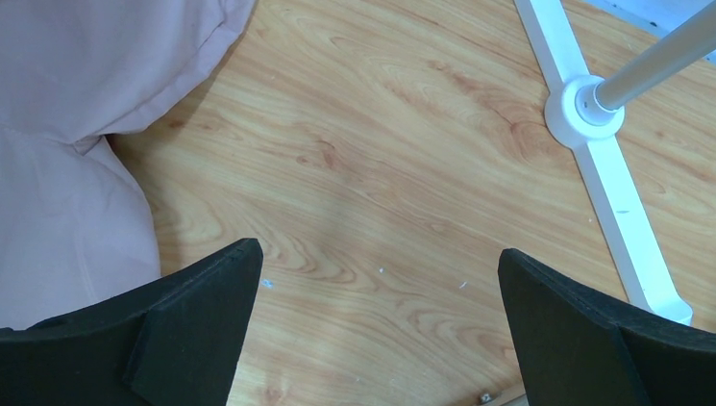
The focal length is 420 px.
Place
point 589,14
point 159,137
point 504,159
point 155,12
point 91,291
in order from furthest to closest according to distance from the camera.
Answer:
point 589,14 > point 504,159 > point 159,137 > point 155,12 > point 91,291

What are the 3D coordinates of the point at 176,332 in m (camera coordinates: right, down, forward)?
(-0.040, 0.028, 0.093)

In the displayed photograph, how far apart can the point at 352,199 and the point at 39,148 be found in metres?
0.190

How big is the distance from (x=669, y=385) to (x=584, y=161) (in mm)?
317

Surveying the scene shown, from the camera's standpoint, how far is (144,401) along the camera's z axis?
0.082 metres

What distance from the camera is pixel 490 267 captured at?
1.045 ft

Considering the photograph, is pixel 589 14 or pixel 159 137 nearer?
pixel 159 137

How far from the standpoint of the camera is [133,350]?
0.257ft

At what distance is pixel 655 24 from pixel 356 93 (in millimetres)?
307

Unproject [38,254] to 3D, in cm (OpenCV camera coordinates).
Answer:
(-17.2, 2.8, 23.1)

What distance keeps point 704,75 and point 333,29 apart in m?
0.356

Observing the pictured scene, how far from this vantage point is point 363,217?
31.6 cm

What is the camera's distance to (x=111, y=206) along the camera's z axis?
250 mm

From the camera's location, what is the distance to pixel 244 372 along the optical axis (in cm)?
28.6

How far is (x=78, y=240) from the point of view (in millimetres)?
242

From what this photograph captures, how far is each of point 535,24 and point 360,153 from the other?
0.193 m

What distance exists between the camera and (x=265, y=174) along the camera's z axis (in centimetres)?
31.4

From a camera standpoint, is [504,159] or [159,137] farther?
[504,159]

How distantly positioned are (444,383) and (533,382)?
0.668 feet

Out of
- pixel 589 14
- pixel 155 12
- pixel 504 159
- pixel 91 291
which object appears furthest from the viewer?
pixel 589 14

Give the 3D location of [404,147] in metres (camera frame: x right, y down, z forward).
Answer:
(0.037, -0.044, 0.330)

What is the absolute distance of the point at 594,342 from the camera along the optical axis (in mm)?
79

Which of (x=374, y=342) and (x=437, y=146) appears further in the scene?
(x=437, y=146)
